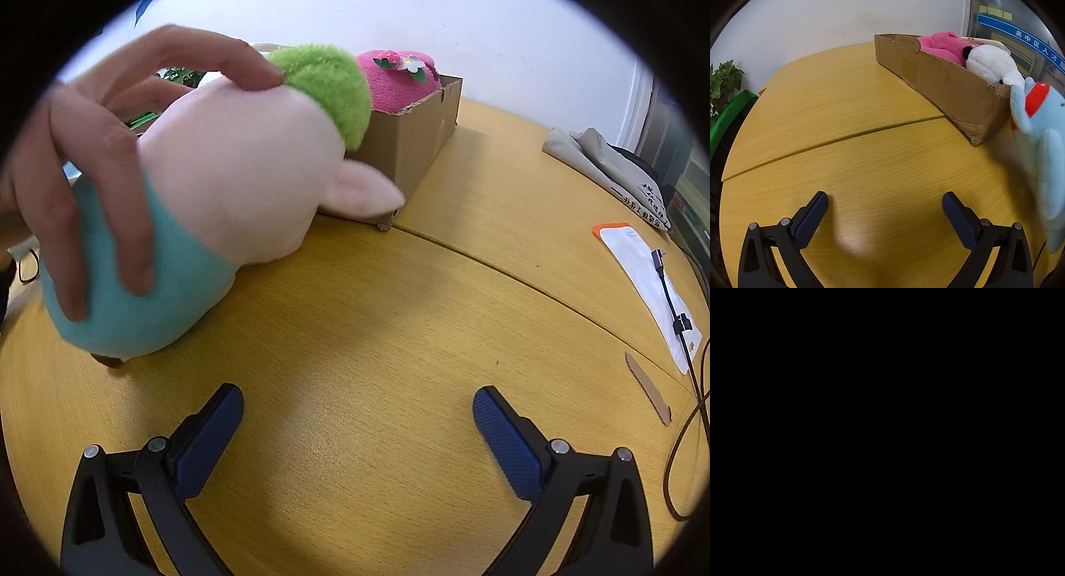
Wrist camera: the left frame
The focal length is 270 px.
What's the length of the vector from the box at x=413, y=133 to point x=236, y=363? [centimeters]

17.1 centimeters

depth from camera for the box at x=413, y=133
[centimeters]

14.7 centimeters

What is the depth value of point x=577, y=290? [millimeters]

153 millimeters

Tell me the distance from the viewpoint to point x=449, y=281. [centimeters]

15.5 centimeters

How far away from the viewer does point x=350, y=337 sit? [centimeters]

13.4 centimeters

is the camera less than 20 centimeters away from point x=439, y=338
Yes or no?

yes

